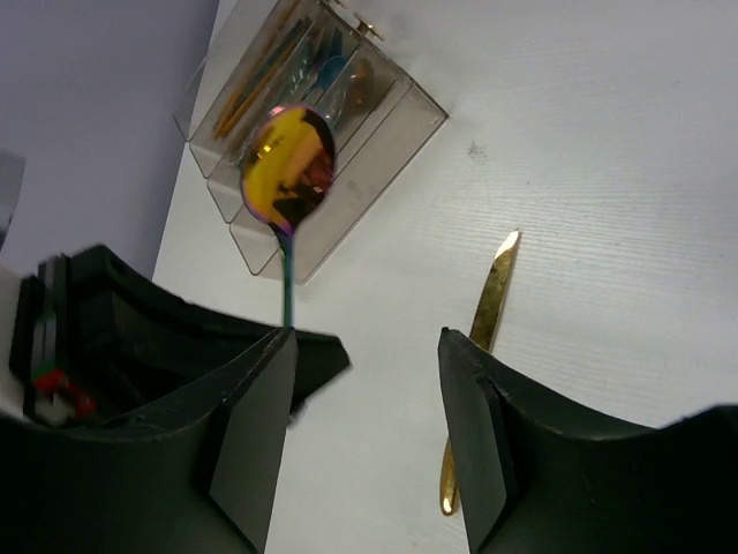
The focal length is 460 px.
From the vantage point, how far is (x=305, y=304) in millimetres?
466

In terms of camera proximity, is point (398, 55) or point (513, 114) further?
point (398, 55)

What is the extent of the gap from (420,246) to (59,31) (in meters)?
0.551

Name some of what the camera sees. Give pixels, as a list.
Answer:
- clear divided tray (386, 143)

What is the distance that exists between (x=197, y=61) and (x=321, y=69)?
320mm

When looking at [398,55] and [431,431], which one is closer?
[431,431]

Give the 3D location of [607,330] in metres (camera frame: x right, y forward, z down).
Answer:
(0.157, 0.293, 0.036)

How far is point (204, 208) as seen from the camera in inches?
24.25

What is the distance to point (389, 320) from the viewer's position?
0.399m

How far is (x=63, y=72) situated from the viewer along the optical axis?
581 mm

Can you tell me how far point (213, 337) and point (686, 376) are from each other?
264 mm

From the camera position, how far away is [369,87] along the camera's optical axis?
447mm

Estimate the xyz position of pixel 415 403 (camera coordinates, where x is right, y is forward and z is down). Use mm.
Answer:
(41, 369, 104)

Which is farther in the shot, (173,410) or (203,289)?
(203,289)

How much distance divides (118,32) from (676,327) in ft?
2.410

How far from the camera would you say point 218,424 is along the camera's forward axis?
0.077 meters

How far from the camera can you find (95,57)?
0.606 metres

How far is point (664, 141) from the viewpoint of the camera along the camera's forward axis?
0.292 metres
